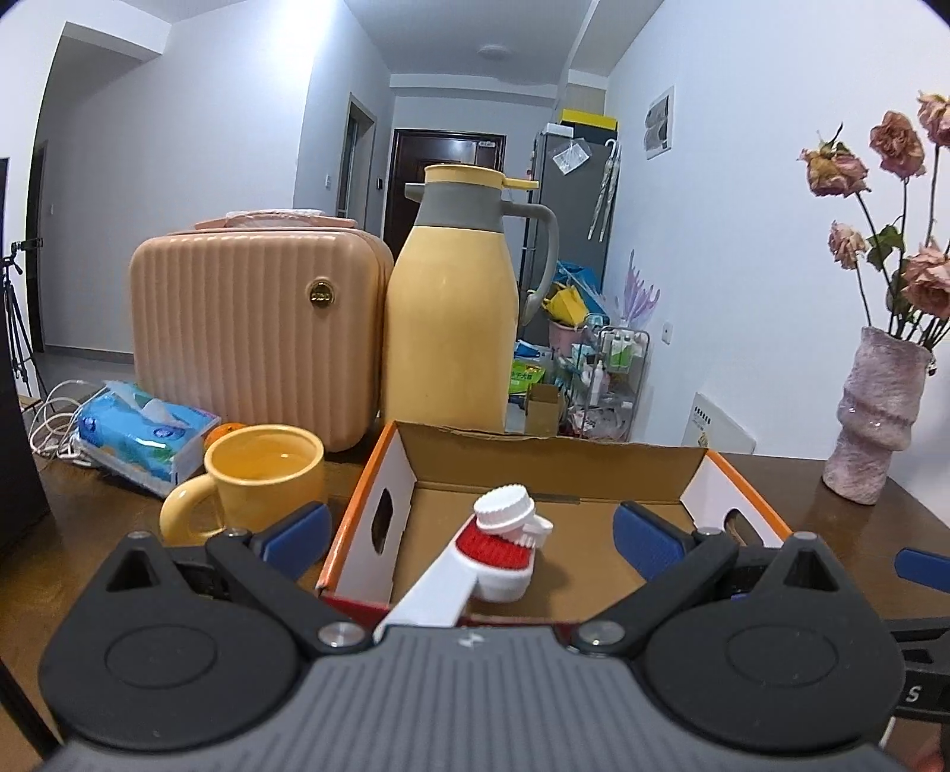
depth from camera, the cardboard box at (545,403) vs the white ribbed cap at (503,508): farther
Which way the yellow mug at (282,483) moves to reach the white ribbed cap at (503,508), left or right in the image: right.
Moving the yellow mug at (282,483) over to the cardboard box at (545,403) requires a horizontal shift in the frame to the right.
With respect to the pink ribbed case at (232,336), the white ribbed cap at (503,508) is positioned to the right in the frame.
the yellow mug at (282,483) is the destination; in depth from the camera, the cardboard box at (545,403) goes closer
